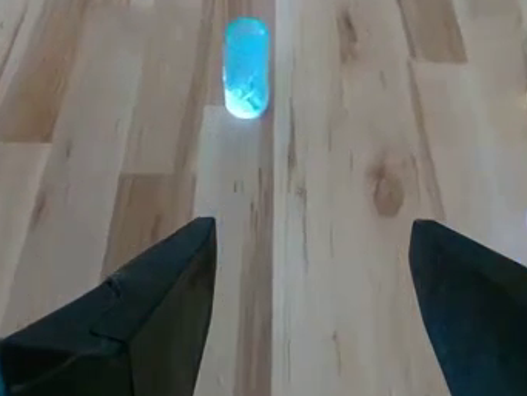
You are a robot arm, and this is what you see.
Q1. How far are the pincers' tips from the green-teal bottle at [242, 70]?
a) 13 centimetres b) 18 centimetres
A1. b

